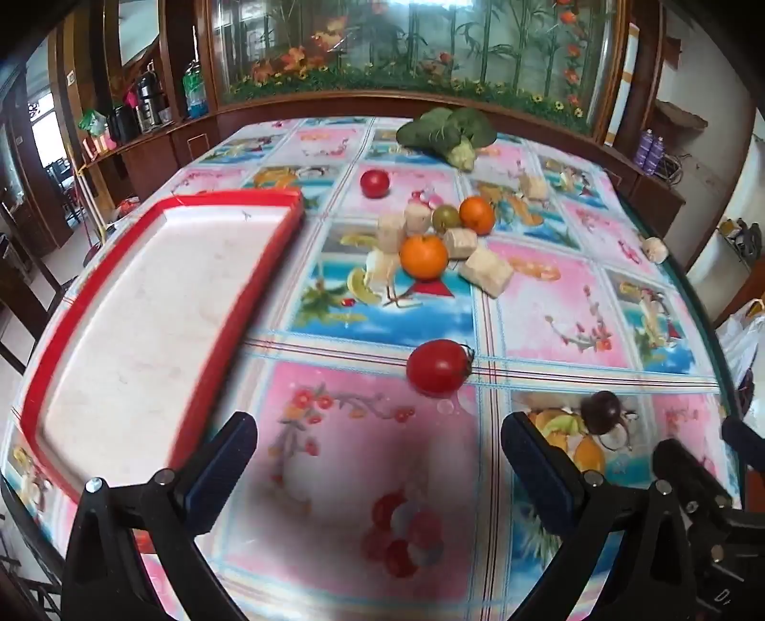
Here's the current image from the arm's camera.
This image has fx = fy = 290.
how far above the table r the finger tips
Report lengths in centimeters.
2.4 cm
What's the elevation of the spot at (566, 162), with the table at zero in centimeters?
2.4 cm
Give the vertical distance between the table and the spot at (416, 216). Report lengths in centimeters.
1.5 cm
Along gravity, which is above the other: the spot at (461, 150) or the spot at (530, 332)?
the spot at (461, 150)
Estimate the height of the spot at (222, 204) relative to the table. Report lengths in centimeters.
1.7 cm
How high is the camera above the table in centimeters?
15.0 cm
